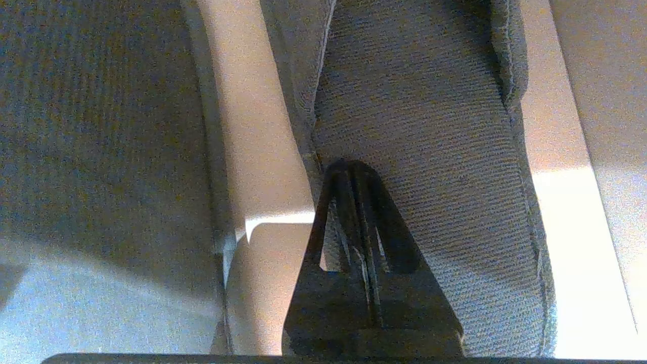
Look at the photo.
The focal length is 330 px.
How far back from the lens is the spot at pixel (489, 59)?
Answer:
15.0cm.
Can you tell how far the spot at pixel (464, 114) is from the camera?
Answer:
14.5cm.
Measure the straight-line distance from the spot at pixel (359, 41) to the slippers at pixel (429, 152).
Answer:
5.7cm.
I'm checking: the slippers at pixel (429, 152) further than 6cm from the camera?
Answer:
Yep.
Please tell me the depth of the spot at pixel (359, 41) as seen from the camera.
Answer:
14.2cm.
